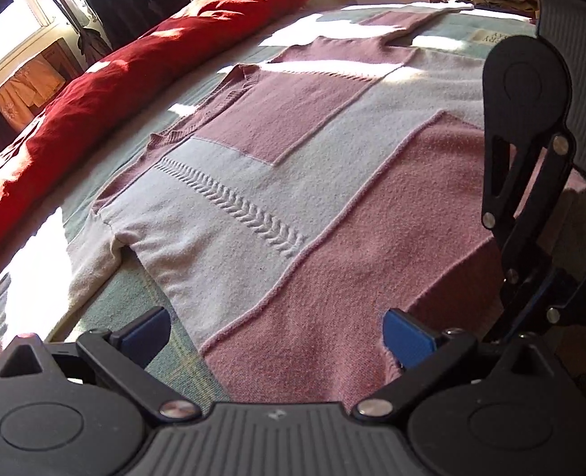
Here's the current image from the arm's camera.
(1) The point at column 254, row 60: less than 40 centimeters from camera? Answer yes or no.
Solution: no
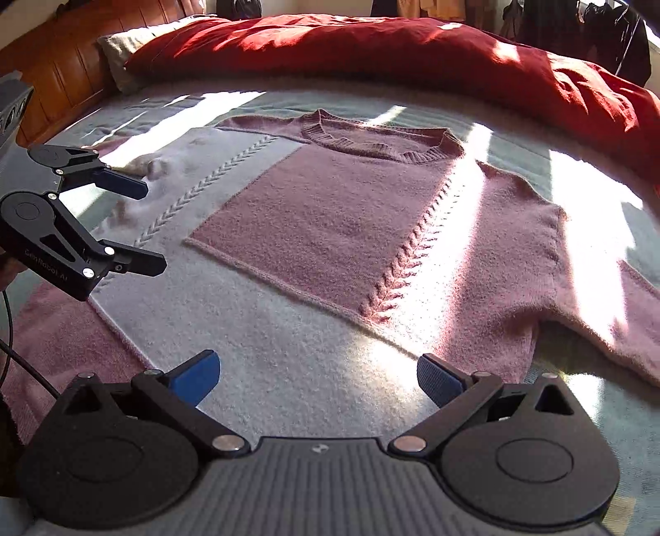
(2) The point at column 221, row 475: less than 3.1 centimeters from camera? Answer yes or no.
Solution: no
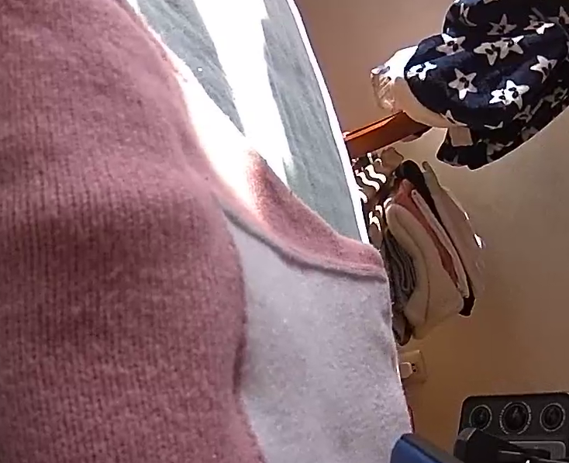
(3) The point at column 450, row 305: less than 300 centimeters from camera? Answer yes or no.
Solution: yes
